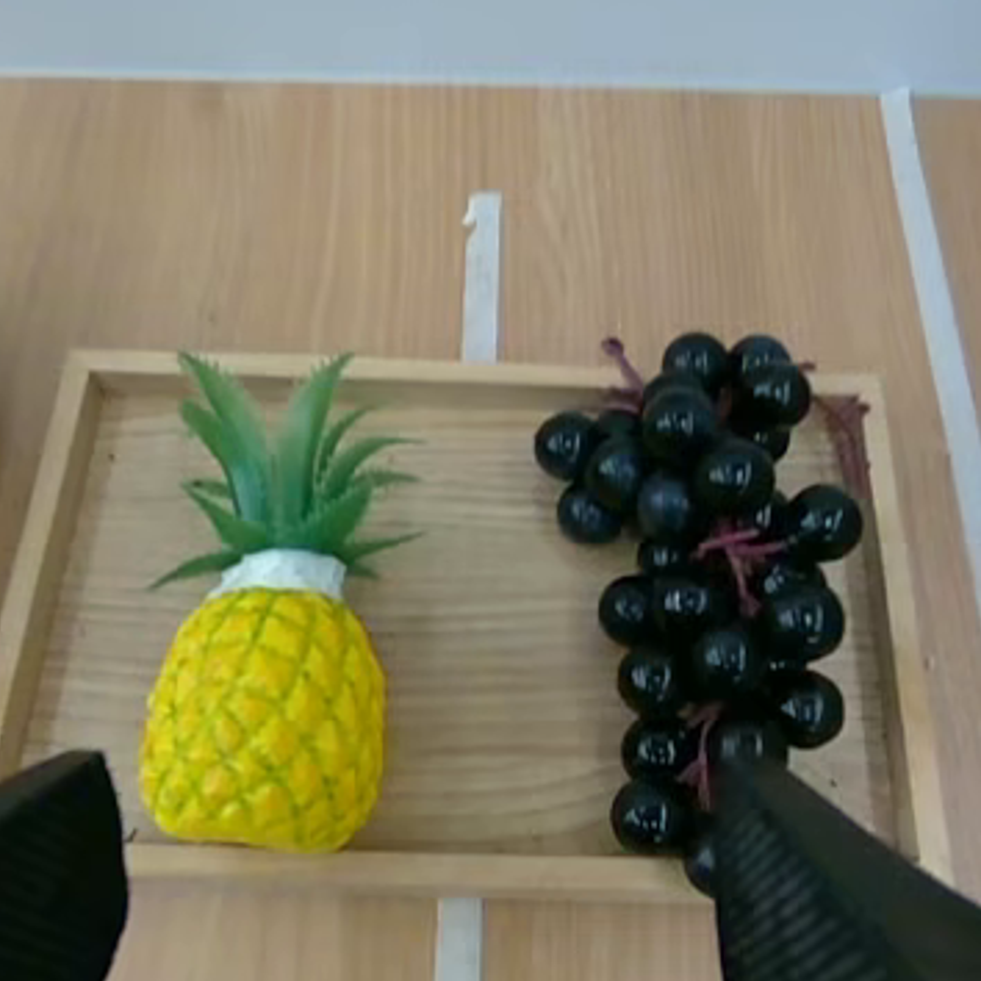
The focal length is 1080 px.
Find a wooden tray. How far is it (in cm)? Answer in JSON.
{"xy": [505, 721], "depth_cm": 30.7}
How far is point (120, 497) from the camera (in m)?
0.34
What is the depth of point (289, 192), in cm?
40.2
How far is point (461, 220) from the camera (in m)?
0.40
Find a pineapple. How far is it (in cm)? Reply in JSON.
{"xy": [264, 732], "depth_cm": 24.7}
